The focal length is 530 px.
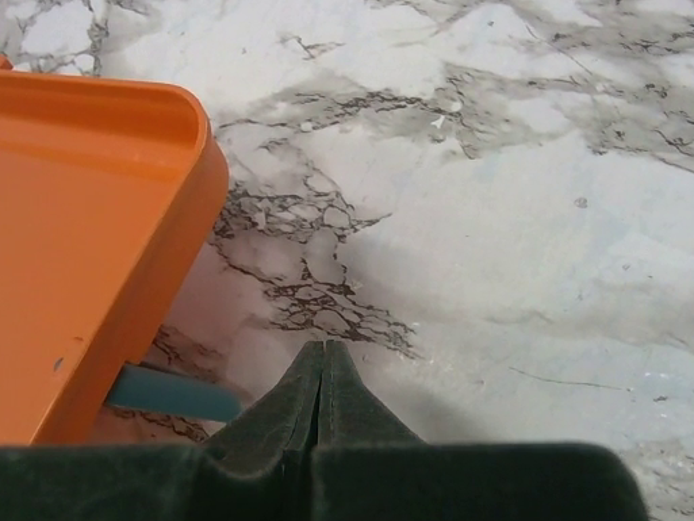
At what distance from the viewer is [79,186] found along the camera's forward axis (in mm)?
173

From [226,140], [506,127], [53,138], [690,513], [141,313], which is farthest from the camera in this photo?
[226,140]

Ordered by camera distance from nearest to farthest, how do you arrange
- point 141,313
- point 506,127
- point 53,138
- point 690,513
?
point 141,313
point 690,513
point 53,138
point 506,127

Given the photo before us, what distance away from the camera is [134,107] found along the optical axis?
156 mm

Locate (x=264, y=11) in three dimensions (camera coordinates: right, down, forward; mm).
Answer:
(-42, -126, 273)

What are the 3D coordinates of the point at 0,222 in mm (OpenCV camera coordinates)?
(-115, -12, 175)

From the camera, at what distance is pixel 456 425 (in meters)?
0.18

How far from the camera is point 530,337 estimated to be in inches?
7.26

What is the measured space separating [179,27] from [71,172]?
0.15m

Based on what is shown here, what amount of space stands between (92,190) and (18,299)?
1.59 inches

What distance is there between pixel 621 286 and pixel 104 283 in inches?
6.51

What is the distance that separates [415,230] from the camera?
21.0 centimetres

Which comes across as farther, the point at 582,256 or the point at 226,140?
the point at 226,140

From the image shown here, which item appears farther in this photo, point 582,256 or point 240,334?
point 240,334

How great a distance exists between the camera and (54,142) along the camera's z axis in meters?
0.19

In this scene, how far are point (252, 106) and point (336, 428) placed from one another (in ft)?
0.67

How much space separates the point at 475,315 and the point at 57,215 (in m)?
0.14

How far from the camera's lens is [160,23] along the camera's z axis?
11.68 inches

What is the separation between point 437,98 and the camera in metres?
0.23

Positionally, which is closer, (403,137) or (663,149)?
(663,149)

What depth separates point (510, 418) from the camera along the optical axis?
0.586 feet

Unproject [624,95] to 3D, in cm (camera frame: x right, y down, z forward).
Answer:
(10.4, -6.2, 19.9)

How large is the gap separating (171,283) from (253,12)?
0.19 meters
